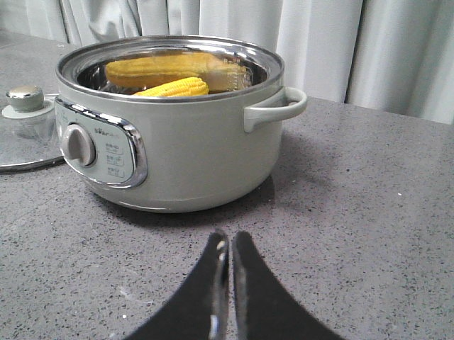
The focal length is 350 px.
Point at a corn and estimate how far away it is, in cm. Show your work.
Location: (223, 76)
Opposite edges: (105, 66), (247, 73)
Size in the image = √((247 − 105)² + (73 − 66)²) = 142 px
Actual size ≈ 17.3 cm
Depth = focal length × actual size ÷ size in the image = 350 × 17.3 ÷ 142 = 42.6 cm
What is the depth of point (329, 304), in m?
0.274
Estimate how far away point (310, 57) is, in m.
0.626
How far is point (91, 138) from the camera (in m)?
0.301
